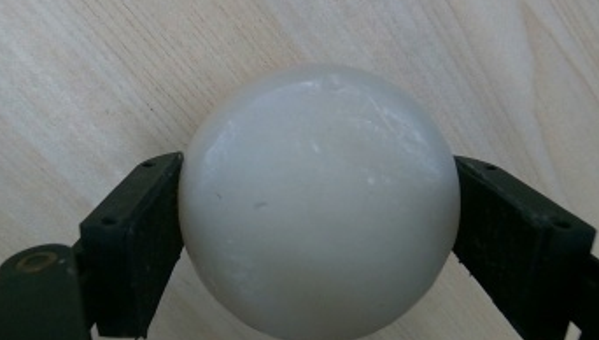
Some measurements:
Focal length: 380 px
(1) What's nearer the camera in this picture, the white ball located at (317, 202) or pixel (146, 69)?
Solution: white ball located at (317, 202)
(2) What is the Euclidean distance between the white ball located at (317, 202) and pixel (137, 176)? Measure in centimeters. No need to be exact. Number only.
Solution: 4
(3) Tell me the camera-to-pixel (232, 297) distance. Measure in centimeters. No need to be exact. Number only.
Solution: 8
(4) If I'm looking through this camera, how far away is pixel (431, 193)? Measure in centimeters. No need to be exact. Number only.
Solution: 8
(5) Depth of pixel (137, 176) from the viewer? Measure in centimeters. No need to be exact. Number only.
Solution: 8
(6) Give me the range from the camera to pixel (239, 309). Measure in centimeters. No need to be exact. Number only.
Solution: 8
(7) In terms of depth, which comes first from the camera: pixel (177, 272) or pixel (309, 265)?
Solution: pixel (309, 265)
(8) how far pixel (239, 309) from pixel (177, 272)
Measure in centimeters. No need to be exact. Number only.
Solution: 5
